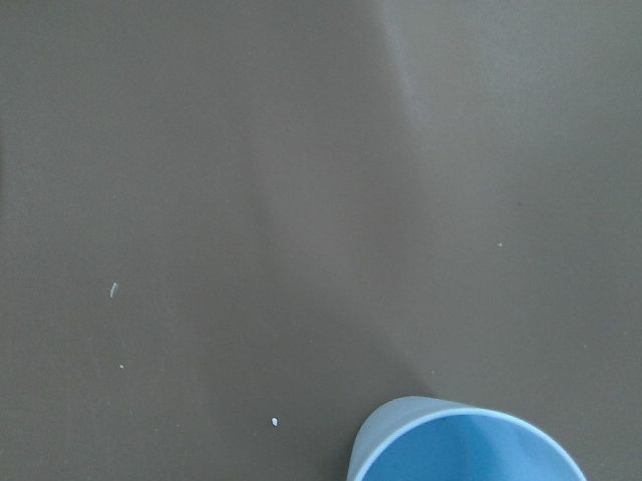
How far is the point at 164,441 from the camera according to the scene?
0.216 metres

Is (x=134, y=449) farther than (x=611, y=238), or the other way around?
(x=611, y=238)

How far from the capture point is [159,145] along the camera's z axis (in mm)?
239

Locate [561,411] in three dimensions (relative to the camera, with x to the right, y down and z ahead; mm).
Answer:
(114, 80, 221)

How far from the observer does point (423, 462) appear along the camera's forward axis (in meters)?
0.215

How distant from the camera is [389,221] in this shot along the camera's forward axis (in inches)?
9.23

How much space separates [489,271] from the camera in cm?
23.2

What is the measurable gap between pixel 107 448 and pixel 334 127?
189mm

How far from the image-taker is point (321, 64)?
0.812 feet

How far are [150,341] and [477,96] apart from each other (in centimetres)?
20.7

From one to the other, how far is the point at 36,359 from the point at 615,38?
0.341m

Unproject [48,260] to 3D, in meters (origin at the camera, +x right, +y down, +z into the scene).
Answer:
(-0.134, 0.008, 0.228)

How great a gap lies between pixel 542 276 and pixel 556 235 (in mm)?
22

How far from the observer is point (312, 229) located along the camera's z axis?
0.233 meters

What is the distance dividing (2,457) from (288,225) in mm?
170

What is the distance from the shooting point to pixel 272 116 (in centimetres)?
24.2

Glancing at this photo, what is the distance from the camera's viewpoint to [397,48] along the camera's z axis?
0.250 m

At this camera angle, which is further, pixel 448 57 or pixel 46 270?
pixel 448 57

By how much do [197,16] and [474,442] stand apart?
253mm

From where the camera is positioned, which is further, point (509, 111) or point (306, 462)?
point (509, 111)

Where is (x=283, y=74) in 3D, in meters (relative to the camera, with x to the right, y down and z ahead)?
(-0.020, -0.089, 0.246)
